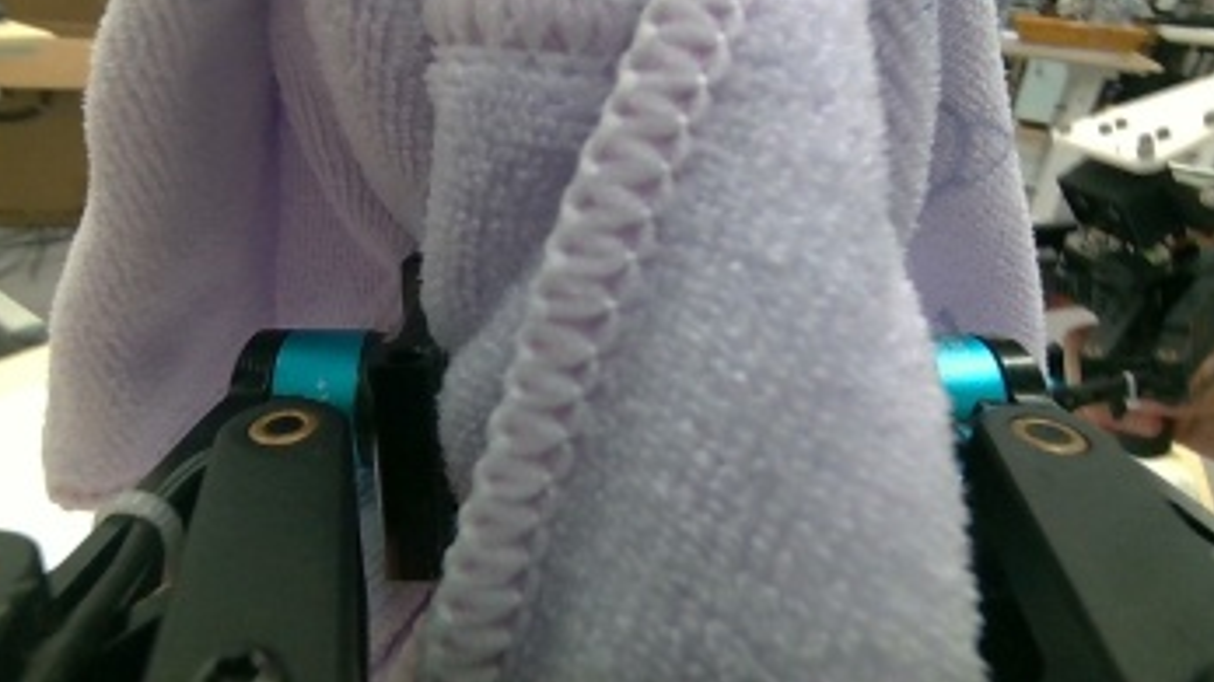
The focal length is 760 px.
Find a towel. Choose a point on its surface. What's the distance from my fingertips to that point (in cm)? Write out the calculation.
Where the fingertips would meet: at (607, 316), depth: about 11.4 cm
Towel: at (711, 281), depth: about 6.0 cm
Forward = object depth - fingertip depth = 6.0 - 11.4 = -5.4 cm
Right of the fingertips: about 0.4 cm
Down from the fingertips: about -0.6 cm
Total distance = sqrt(forward^2 + right^2 + down^2) = sqrt((-5.4)^2 + 0.4^2 + (-0.6)^2) = 5.4 cm
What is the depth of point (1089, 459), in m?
0.071
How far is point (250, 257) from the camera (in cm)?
10.9
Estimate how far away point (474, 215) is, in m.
0.072
